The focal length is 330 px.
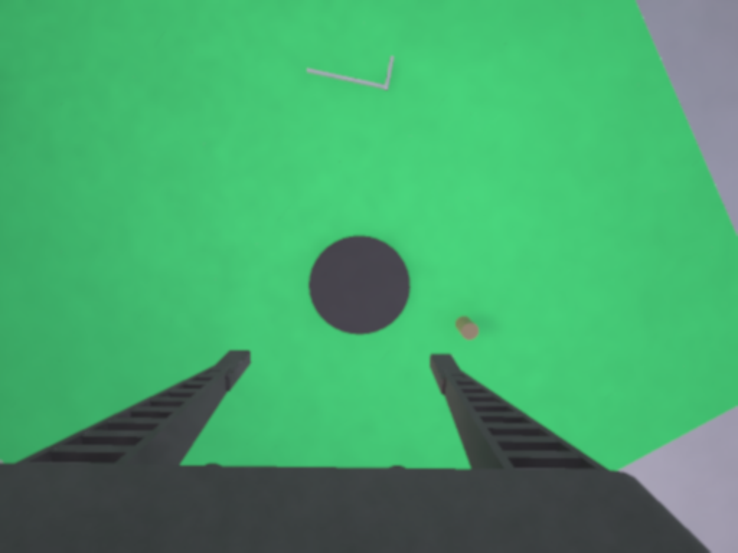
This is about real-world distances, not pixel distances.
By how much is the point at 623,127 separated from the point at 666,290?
16.6 cm

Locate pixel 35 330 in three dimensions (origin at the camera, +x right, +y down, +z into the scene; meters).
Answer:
(-0.331, 0.054, 0.327)

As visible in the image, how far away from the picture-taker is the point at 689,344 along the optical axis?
0.341 m

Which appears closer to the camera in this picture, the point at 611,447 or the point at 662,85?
the point at 662,85

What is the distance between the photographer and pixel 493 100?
0.291 metres

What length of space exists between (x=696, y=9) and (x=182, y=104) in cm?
158.6

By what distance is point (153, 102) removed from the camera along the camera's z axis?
28.7 centimetres

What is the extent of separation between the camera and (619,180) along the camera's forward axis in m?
0.306

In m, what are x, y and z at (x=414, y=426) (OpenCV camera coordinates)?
(0.049, 0.163, 0.356)

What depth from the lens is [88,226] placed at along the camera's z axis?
12.11 inches

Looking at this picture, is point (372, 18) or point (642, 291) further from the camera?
point (642, 291)

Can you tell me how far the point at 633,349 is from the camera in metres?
0.341

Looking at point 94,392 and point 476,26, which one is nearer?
point 476,26

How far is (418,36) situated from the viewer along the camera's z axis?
28.0 cm

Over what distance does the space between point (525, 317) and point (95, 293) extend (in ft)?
1.392

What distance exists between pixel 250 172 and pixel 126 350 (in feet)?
0.725

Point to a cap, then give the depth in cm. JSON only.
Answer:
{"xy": [466, 327], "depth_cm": 31.1}

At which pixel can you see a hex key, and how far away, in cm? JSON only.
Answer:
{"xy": [358, 81], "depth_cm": 28.3}

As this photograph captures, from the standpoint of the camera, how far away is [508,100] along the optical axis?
11.45 inches

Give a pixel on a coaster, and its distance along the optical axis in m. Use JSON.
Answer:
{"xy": [359, 284], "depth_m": 0.319}
